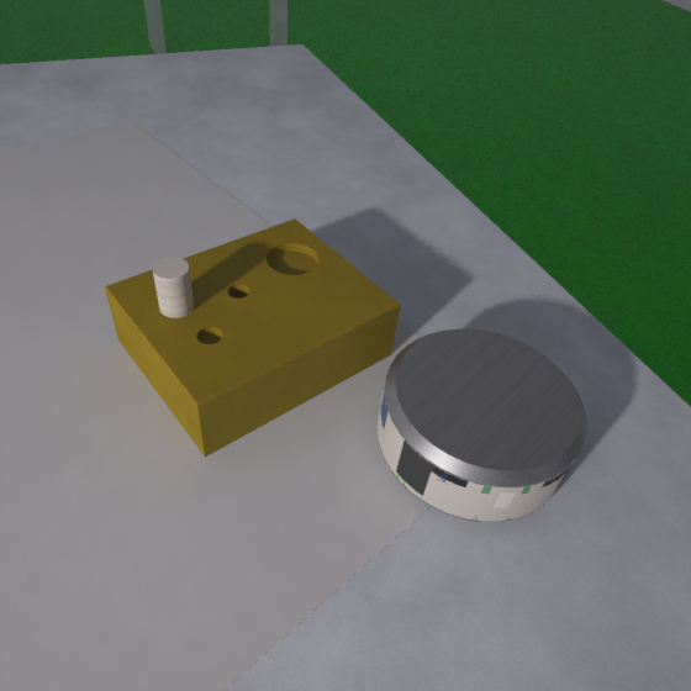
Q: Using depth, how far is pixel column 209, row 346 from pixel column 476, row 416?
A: ~5 inches.
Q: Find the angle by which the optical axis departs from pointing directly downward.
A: ~45°.
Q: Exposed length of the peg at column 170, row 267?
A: ~1 inch.
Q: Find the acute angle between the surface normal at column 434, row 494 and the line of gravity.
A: ~90°.
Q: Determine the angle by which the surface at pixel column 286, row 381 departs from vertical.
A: ~0°.
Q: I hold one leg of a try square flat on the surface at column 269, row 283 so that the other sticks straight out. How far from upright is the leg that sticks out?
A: ~0°.
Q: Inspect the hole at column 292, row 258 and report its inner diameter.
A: ~1 inch.
